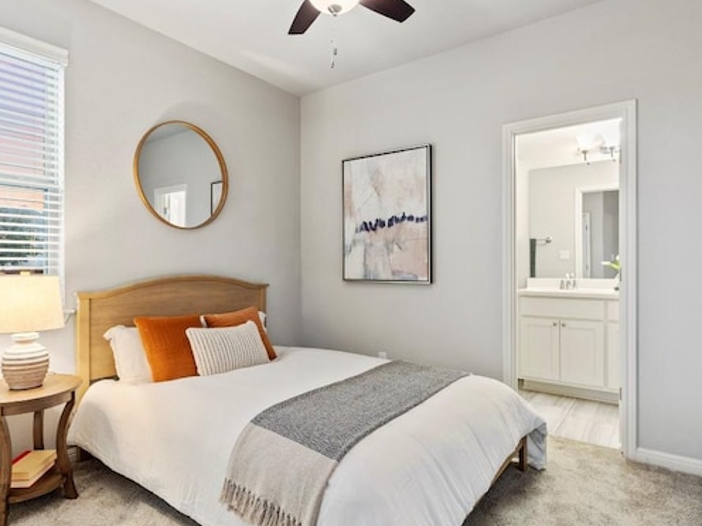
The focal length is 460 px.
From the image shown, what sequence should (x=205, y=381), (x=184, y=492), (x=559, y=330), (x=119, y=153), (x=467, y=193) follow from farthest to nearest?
(x=559, y=330)
(x=467, y=193)
(x=119, y=153)
(x=205, y=381)
(x=184, y=492)

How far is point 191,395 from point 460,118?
2684mm

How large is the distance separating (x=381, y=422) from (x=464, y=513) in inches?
17.4

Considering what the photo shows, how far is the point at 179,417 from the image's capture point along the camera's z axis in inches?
81.0

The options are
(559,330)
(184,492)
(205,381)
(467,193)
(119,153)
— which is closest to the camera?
(184,492)

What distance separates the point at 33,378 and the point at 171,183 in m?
1.60

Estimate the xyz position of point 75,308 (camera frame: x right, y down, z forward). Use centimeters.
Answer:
(-165, 28, 262)

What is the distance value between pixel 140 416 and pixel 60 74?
2033 mm

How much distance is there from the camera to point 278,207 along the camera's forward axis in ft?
13.6

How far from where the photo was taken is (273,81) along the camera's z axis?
398 centimetres

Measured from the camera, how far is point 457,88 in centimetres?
349

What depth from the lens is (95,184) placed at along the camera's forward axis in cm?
275

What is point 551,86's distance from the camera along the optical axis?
10.3ft

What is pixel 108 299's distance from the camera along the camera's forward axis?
2754mm

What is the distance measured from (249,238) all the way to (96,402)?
1.81 meters

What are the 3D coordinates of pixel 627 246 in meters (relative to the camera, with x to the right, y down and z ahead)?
(1.63, -0.10, 2.86)

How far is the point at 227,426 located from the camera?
1.92 metres

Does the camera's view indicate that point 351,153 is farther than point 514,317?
Yes

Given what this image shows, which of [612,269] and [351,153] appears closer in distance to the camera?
[351,153]

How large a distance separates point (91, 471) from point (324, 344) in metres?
2.15

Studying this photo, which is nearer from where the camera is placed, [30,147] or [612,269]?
[30,147]

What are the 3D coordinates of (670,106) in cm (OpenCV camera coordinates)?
(181, -89, 276)

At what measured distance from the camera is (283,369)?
2.72 metres
